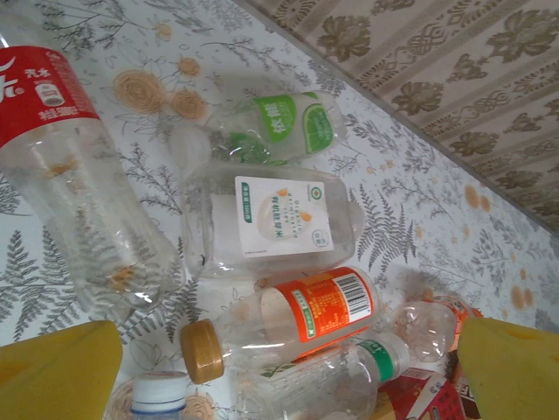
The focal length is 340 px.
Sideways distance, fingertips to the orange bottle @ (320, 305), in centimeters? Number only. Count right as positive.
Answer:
+2.6
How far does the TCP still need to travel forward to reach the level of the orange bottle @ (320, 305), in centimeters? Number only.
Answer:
13.1
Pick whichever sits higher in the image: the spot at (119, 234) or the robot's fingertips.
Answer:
the spot at (119, 234)
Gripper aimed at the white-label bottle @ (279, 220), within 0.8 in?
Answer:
no
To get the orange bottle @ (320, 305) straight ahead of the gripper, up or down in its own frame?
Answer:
down
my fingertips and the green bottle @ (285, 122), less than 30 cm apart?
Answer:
yes
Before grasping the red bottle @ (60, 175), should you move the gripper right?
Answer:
no
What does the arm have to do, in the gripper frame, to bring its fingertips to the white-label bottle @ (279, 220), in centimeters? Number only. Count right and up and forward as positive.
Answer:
-0.4, -5.1, +16.6
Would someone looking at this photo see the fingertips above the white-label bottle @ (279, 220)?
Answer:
no
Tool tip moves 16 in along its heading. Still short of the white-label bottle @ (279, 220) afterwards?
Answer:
no
